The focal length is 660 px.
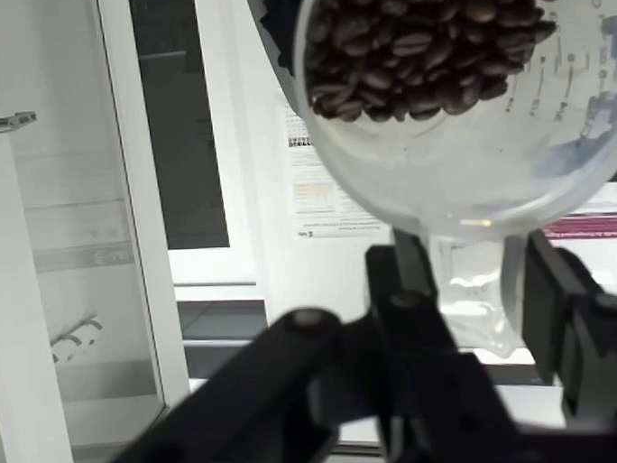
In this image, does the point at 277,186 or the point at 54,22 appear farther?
the point at 277,186

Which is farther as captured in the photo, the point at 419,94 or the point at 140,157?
the point at 140,157

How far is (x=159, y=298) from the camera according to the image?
2.590 metres

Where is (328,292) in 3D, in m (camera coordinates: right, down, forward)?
(0.089, 0.260, 2.837)

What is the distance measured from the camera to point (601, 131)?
0.174m

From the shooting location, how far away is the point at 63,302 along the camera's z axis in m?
2.177

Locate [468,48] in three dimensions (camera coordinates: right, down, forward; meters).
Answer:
(0.045, -0.051, 0.181)

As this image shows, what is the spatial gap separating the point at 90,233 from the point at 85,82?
51.4 cm

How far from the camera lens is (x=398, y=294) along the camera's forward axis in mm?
132

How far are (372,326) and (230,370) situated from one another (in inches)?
1.25

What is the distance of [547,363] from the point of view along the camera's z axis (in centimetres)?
13.7

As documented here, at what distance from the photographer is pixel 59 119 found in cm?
215.6

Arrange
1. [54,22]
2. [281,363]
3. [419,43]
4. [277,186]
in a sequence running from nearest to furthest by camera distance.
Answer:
[281,363] < [419,43] < [54,22] < [277,186]

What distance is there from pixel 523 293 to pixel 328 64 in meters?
0.080

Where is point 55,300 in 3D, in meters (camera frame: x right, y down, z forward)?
(-0.791, 0.213, 2.139)

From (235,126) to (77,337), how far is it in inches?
41.15

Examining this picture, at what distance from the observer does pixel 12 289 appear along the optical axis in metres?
1.441

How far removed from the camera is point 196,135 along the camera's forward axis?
2835mm

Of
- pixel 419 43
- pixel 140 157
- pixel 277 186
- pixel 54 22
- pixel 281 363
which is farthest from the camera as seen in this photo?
pixel 277 186

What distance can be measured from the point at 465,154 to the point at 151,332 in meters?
2.577

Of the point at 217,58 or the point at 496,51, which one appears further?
the point at 217,58

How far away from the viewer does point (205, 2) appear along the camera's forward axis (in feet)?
8.715
